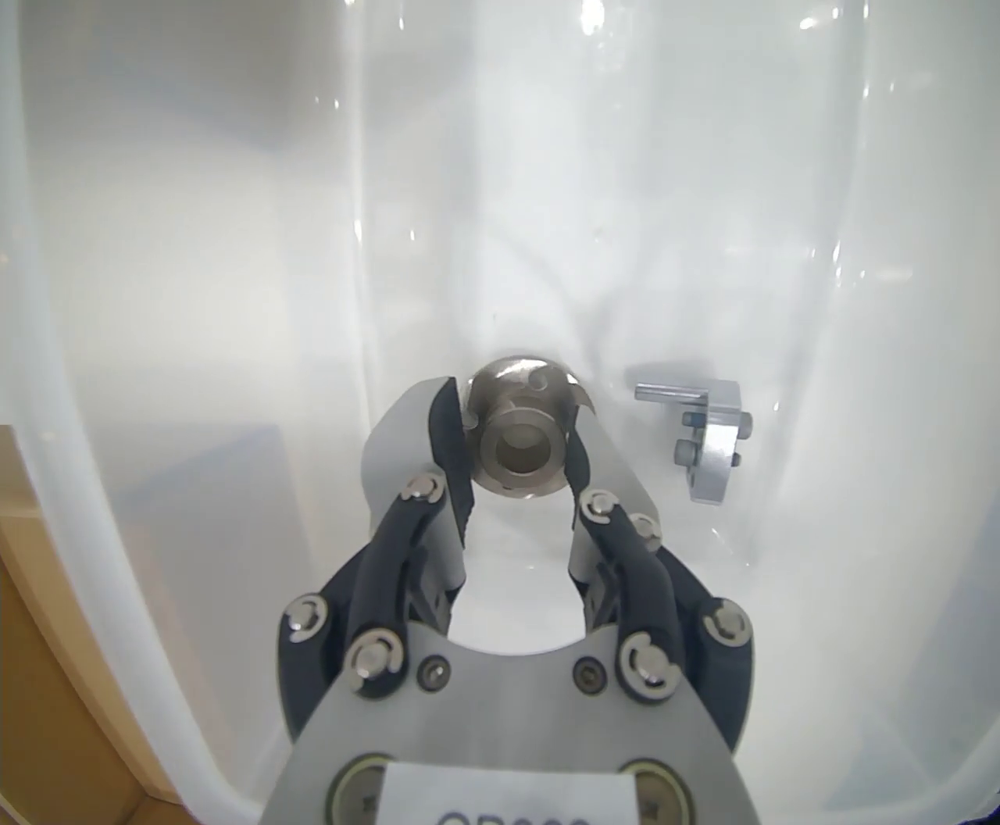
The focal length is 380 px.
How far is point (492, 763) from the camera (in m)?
0.051
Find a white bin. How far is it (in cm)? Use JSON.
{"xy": [266, 216], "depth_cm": 12.4}
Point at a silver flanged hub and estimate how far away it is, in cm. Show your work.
Position in the image: (519, 405)
Endpoints: (496, 492), (544, 359)
Apparent size = √((544 - 496)² + (492 - 359)²) = 141 px
Physical size ≈ 5.1 cm
Distance from the camera = focal length · physical size / apparent size = 380 · 5.1 / 141 = 13.7 cm
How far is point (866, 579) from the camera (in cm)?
16.0
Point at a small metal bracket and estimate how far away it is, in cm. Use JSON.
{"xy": [716, 419], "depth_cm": 12.4}
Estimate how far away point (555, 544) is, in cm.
16.0
